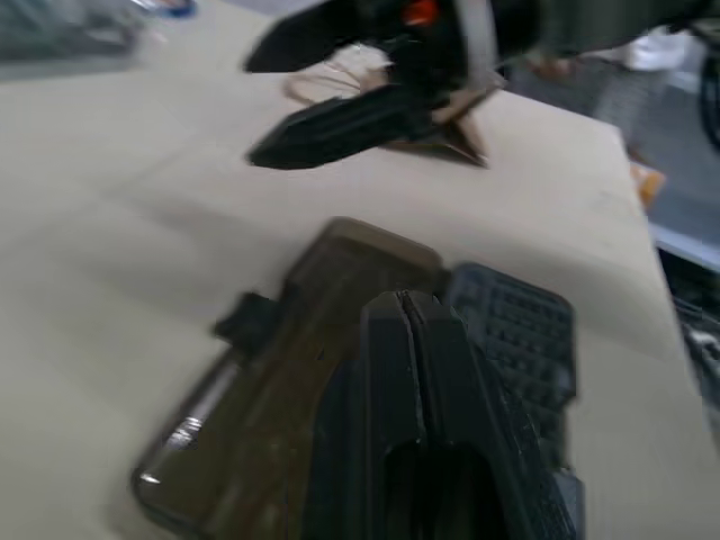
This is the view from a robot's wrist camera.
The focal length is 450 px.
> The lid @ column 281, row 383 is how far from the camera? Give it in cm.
The depth is 19.1 cm.
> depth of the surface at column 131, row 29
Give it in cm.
That's 40.6 cm.
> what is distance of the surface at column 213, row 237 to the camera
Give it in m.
Approximately 0.259 m.
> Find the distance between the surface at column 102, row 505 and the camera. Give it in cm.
Somewhere near 14.8 cm.
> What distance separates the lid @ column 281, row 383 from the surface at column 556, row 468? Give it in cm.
Just about 12.3 cm.
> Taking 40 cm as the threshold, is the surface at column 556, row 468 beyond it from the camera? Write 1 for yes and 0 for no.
0
